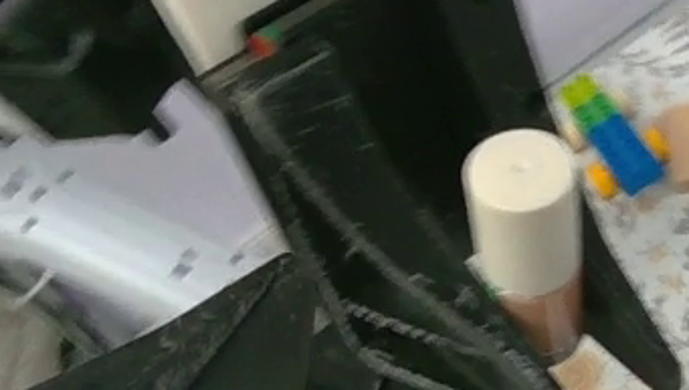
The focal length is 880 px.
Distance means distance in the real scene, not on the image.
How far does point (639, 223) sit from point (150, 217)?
33.1cm

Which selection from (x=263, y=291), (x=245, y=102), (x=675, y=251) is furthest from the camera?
(x=675, y=251)

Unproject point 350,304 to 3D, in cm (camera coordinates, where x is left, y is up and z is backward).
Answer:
(-0.2, -2.9, -24.0)

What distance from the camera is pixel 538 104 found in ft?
0.715

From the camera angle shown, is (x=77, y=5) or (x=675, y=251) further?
(x=675, y=251)

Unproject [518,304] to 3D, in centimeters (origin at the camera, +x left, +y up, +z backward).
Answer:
(-4.0, -2.5, -19.7)

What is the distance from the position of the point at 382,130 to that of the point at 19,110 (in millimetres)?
179

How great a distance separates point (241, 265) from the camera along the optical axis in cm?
55.0

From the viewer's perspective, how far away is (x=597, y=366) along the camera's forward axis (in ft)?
1.835

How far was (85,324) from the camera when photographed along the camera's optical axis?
2.867 ft

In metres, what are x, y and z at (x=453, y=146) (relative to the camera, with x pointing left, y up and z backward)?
(-0.030, 0.013, -0.237)

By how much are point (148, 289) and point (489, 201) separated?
1.249 feet

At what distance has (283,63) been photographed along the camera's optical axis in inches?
7.68

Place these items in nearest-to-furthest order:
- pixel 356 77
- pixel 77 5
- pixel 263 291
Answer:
1. pixel 263 291
2. pixel 356 77
3. pixel 77 5

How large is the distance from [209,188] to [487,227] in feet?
2.262

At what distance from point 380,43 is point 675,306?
0.410m

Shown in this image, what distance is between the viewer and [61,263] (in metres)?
0.535

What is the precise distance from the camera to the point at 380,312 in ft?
0.768

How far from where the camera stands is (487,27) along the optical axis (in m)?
0.209

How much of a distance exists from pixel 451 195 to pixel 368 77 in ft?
0.157

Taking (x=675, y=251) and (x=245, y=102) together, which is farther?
(x=675, y=251)

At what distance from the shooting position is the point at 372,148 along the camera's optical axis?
20.3 cm

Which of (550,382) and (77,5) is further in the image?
(77,5)
